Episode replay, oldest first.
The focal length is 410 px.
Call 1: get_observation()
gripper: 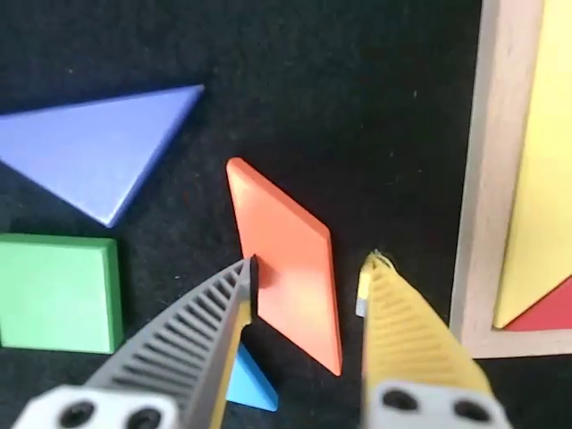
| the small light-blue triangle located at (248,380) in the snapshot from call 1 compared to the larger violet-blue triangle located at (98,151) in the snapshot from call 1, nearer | the larger violet-blue triangle |
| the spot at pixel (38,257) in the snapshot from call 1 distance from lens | 114 mm |
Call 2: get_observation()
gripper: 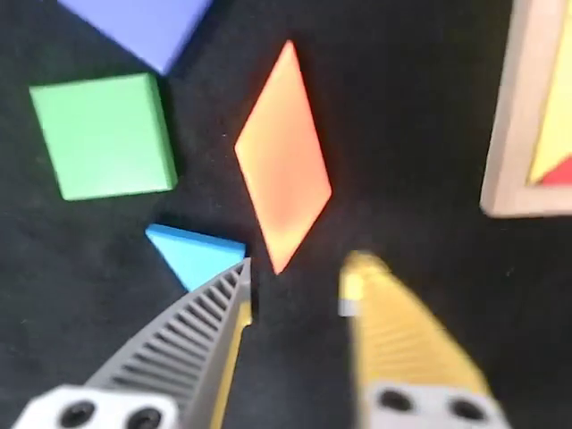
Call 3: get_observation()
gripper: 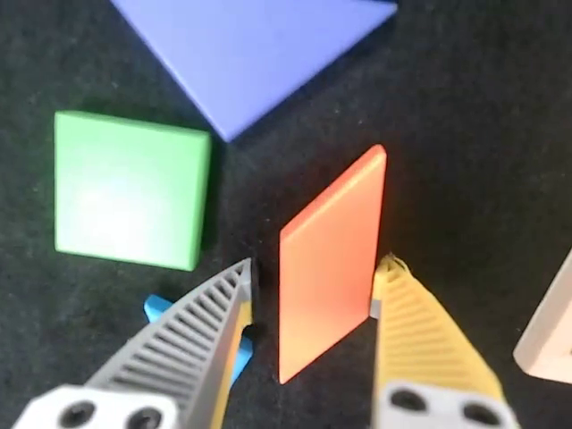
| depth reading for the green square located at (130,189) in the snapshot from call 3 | 95 mm |
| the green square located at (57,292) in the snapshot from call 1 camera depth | 116 mm |
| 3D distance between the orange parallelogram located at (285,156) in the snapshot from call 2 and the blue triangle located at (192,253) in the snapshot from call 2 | 46 mm |
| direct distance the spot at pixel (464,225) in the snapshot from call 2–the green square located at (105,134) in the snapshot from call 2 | 122 mm |
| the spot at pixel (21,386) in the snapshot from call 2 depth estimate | 174 mm |
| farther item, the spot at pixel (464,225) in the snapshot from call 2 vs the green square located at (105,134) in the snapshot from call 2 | the spot at pixel (464,225) in the snapshot from call 2 |
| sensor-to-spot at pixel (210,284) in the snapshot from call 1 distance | 106 mm |
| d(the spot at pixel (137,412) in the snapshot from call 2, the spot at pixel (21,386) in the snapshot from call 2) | 142 mm |
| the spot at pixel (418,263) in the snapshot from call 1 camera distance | 124 mm |
